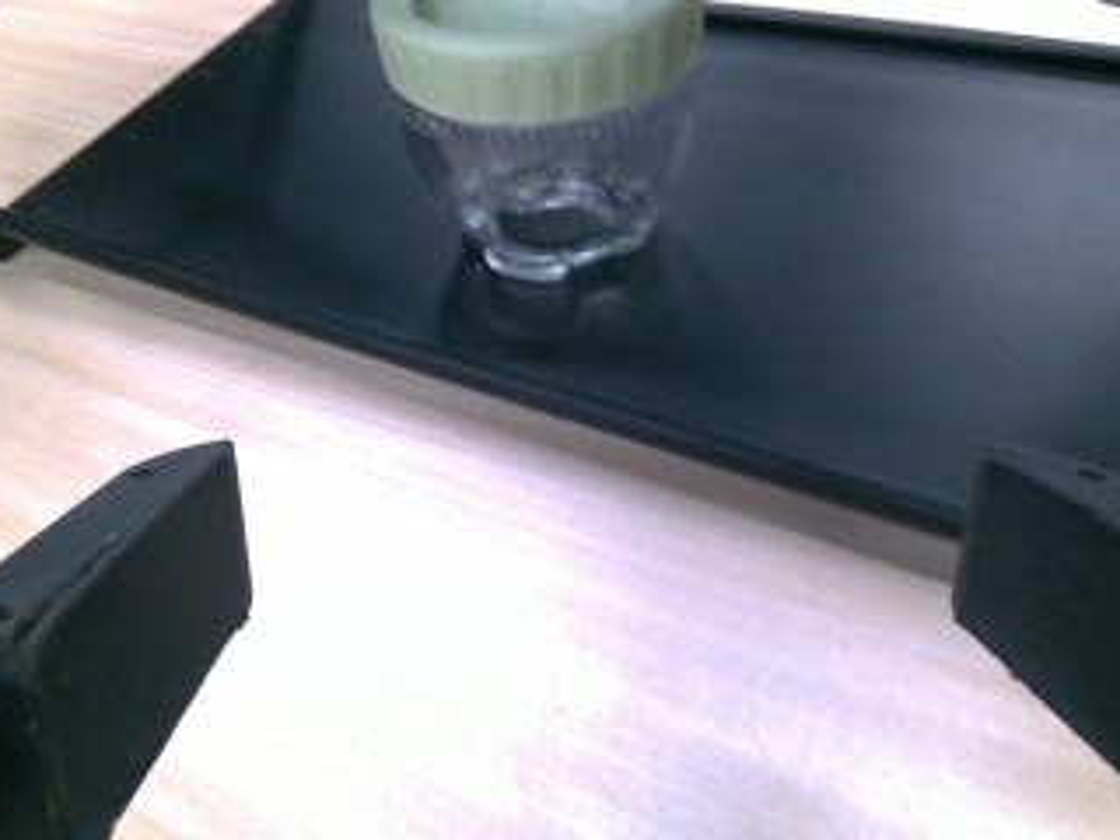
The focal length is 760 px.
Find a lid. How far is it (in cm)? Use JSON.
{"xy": [512, 61], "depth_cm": 15.9}
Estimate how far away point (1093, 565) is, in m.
0.07
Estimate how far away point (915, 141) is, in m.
0.24
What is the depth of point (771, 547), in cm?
17.3
